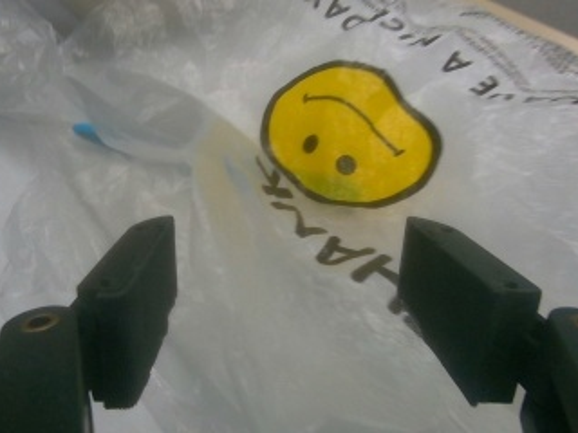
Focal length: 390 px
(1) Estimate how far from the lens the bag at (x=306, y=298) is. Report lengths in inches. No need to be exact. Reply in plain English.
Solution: The bag at (x=306, y=298) is at a depth of 8 inches.
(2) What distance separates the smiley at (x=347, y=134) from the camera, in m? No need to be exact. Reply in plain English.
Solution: The depth of the smiley at (x=347, y=134) is 0.23 meters.
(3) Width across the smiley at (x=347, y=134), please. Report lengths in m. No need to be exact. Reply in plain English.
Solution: The true width of the smiley at (x=347, y=134) is 0.08 meters.
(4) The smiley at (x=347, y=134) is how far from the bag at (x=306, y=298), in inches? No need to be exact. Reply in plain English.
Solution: The bag at (x=306, y=298) and the smiley at (x=347, y=134) are 4 inches apart.
